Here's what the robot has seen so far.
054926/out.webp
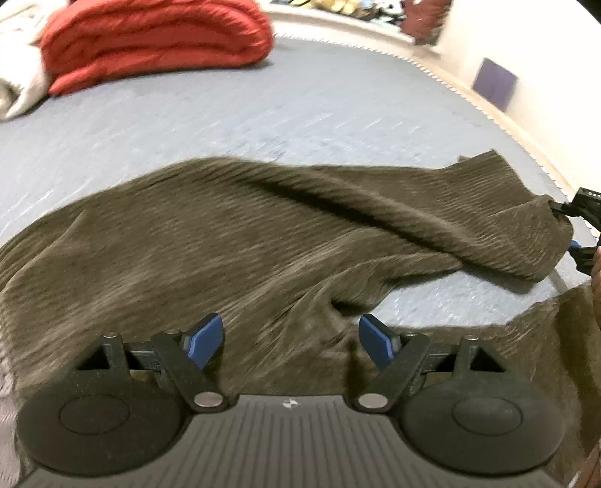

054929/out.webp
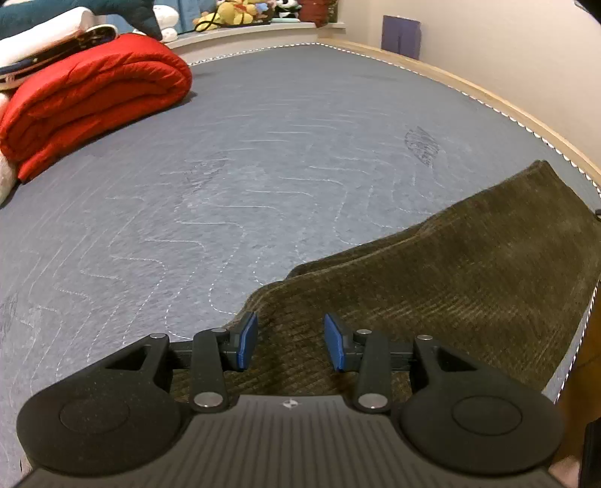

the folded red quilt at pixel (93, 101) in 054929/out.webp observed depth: 50 cm
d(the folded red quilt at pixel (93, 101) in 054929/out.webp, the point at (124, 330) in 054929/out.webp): 61 cm
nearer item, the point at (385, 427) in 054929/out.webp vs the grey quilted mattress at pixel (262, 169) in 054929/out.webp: the point at (385, 427) in 054929/out.webp
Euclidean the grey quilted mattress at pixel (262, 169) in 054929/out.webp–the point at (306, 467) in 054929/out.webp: 41 cm
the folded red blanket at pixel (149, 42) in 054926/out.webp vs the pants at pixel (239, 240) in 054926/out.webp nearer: the pants
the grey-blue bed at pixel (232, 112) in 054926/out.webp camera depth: 41 cm
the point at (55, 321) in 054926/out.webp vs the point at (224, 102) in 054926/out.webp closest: the point at (55, 321) in 054926/out.webp
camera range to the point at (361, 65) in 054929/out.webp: 90 cm
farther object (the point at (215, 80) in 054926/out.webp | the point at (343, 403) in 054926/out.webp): the point at (215, 80) in 054926/out.webp
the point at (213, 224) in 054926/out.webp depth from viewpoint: 24 cm
